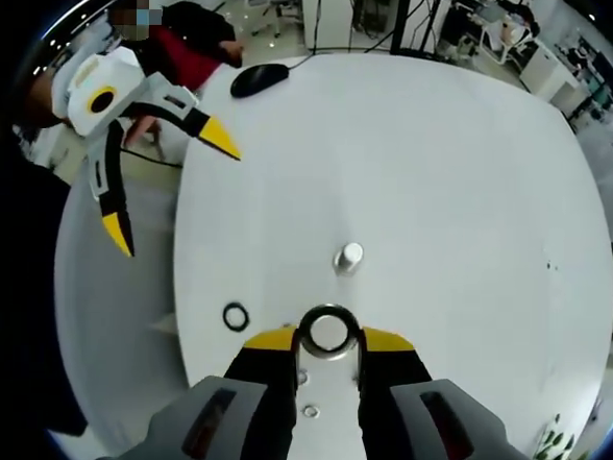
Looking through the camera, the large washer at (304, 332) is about 124 mm away.
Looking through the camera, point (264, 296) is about 238 mm away.
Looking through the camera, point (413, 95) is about 302 mm away.
